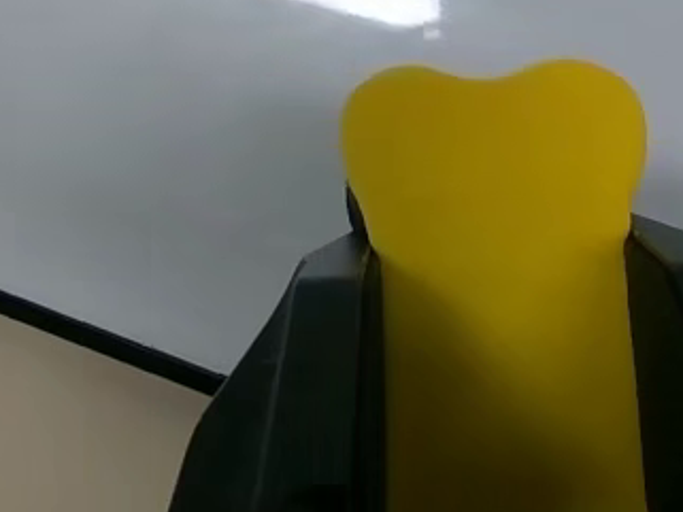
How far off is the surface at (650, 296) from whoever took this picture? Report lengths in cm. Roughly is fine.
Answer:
That's 8 cm.
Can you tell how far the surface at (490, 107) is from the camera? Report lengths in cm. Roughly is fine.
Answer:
Depth: 9 cm.
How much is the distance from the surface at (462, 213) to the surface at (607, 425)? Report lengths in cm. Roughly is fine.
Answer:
I'd say 3 cm.
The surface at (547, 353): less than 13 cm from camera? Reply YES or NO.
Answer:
YES.
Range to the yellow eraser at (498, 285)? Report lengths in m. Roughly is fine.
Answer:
The yellow eraser at (498, 285) sits about 0.09 m away.
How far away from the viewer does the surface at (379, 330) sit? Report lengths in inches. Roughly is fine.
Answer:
It's roughly 3 in from the lens.
